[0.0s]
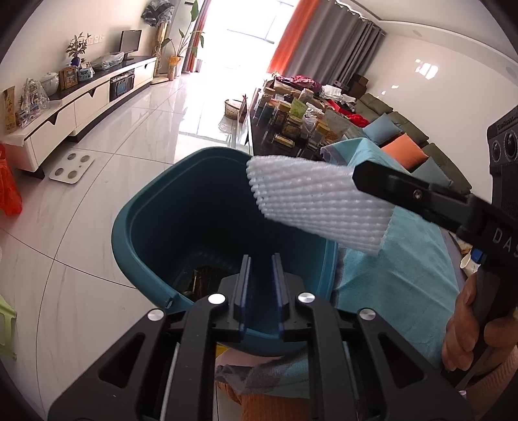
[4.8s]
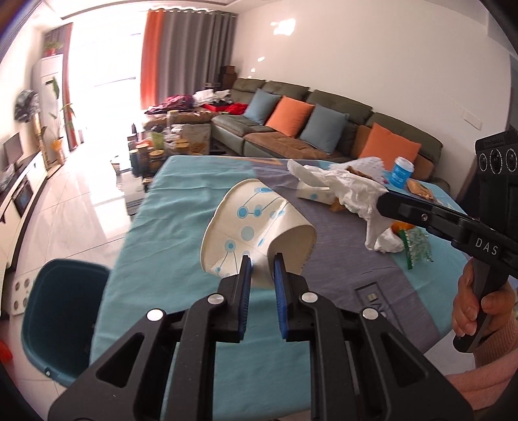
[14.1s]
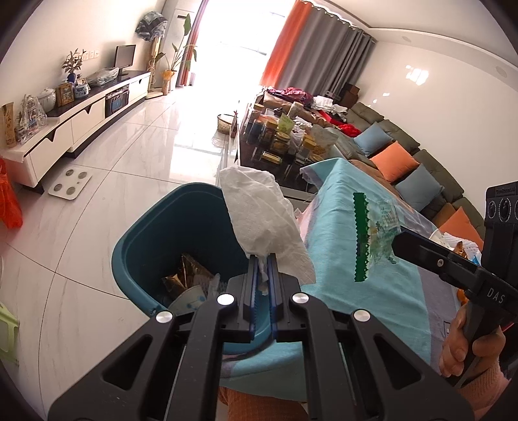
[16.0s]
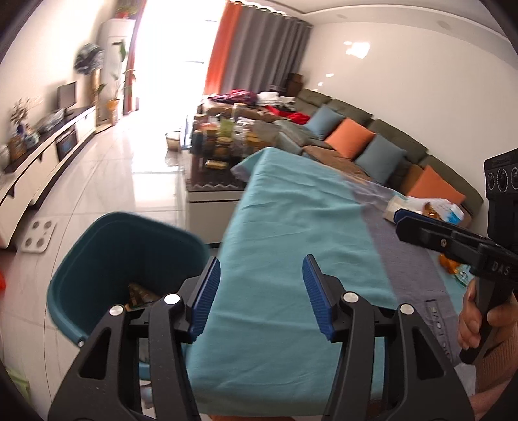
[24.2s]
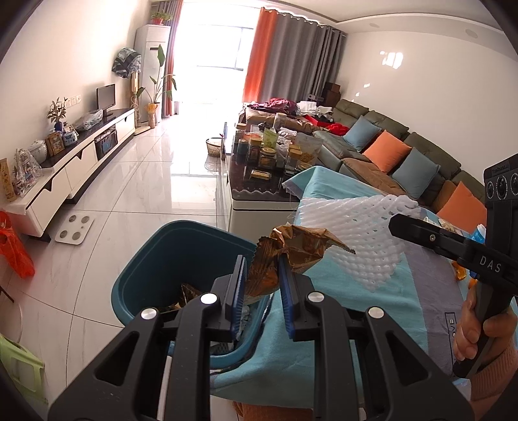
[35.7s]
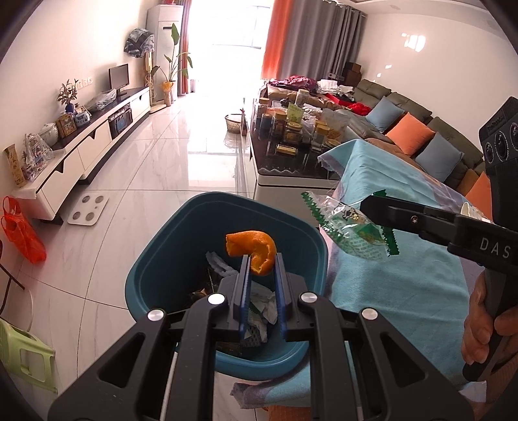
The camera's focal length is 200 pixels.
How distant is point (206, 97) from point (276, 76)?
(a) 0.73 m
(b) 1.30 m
(b)
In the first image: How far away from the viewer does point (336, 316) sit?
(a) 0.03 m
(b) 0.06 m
(b)
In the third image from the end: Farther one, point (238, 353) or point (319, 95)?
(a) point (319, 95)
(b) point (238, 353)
(a)
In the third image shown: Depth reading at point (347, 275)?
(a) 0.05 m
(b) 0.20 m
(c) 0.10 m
(b)
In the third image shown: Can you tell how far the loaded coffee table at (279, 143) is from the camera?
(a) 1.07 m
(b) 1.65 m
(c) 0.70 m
(a)
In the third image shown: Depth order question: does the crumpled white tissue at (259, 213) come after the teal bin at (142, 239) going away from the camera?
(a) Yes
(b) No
(b)
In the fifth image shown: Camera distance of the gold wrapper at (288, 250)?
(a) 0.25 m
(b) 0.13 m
(b)
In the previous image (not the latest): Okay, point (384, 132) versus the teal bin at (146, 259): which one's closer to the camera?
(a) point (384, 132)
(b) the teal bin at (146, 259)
(b)
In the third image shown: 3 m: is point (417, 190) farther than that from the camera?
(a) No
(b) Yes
(a)
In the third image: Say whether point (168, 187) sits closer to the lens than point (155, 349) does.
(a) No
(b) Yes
(a)
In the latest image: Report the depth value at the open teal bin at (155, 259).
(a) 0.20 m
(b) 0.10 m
(a)
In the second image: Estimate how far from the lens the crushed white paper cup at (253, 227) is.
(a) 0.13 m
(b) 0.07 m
(a)
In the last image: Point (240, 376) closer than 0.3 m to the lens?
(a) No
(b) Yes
(b)
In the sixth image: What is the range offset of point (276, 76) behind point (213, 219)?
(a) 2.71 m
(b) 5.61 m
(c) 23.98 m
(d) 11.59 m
(a)
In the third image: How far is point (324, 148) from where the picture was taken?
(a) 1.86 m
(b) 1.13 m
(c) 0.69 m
(b)
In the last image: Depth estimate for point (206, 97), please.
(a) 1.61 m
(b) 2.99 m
(b)
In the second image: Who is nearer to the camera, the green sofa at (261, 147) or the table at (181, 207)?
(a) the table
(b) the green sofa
(a)
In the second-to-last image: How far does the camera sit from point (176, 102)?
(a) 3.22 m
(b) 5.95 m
(a)
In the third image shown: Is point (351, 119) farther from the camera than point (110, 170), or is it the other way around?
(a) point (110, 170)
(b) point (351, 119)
(b)
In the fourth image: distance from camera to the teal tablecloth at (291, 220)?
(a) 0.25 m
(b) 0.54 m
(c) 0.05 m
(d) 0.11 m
(a)
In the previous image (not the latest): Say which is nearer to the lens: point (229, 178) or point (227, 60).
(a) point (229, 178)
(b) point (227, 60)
(a)
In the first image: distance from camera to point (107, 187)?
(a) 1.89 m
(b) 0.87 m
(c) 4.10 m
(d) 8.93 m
(b)
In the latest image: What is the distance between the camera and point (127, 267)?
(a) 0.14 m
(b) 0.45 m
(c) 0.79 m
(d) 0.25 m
(c)
